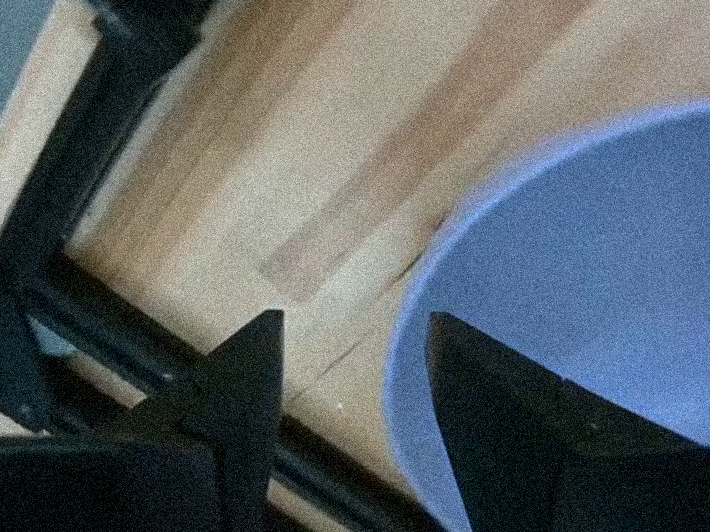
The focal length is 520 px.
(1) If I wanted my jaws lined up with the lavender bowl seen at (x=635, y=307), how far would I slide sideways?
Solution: 10.2 cm to the right
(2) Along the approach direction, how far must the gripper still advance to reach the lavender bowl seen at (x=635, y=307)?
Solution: 6.8 cm
